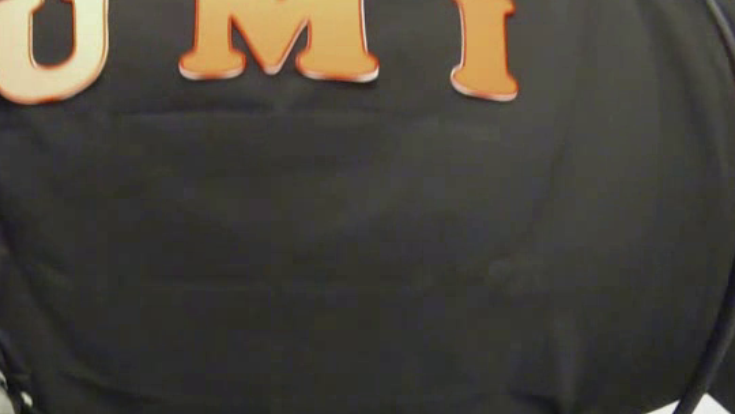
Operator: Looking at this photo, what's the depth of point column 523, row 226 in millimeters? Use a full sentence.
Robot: The depth of point column 523, row 226 is 993 mm.
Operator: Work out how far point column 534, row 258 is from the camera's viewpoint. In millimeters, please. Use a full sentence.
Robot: The scene depth at point column 534, row 258 is 1021 mm.
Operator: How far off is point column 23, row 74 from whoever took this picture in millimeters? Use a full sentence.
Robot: Looking through the camera, point column 23, row 74 is about 665 mm away.
